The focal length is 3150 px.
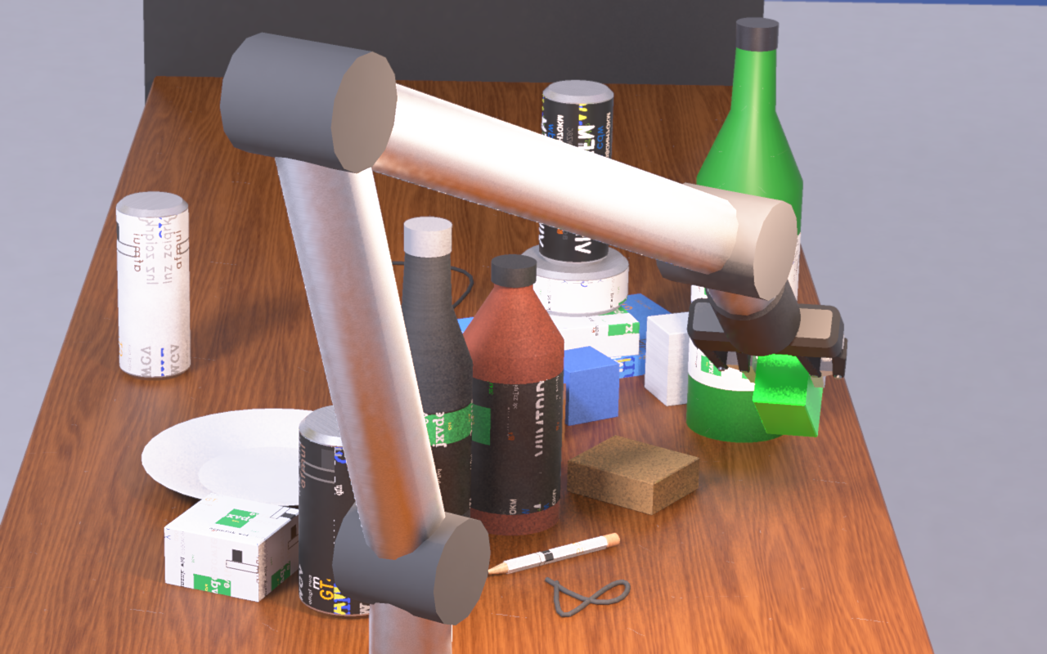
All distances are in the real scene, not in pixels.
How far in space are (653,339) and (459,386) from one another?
0.373 metres

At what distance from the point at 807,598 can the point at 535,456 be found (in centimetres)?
20.7

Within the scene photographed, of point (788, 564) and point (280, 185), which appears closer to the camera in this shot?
point (788, 564)

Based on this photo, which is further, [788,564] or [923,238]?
[923,238]

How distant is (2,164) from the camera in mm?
5475

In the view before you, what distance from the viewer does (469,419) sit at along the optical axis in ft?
6.603

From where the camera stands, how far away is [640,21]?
315.5 centimetres

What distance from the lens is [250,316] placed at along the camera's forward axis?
8.184ft

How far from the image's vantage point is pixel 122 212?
2.317 meters

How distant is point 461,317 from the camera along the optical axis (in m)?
2.504

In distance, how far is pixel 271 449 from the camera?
2.222 metres

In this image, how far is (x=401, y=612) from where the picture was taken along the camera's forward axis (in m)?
1.656

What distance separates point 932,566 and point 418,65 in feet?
3.759

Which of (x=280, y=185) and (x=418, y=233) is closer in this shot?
(x=418, y=233)

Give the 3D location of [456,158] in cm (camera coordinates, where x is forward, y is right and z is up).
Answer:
(156.1, -3.3, 8.4)

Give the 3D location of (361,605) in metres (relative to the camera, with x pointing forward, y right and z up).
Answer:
(1.964, -0.101, -0.174)

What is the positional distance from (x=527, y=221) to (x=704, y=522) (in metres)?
0.665
